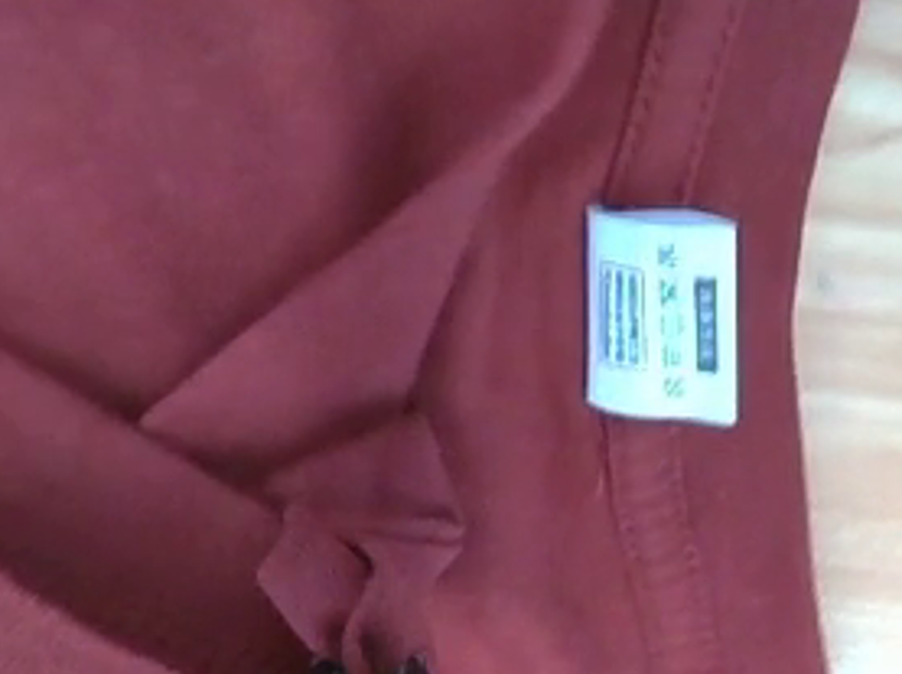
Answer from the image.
(1) the small white label located at x=665, y=317, width
Reply in plain English.
Solution: 1.8 centimetres, roughly.
(2) Compute the real length of the small white label located at x=665, y=317. Reply in plain English.
Solution: Approximately 2.7 centimetres.
(3) What's the camera depth reading for the small white label located at x=665, y=317? Reply in plain English.
Solution: About 16.2 centimetres from the camera.
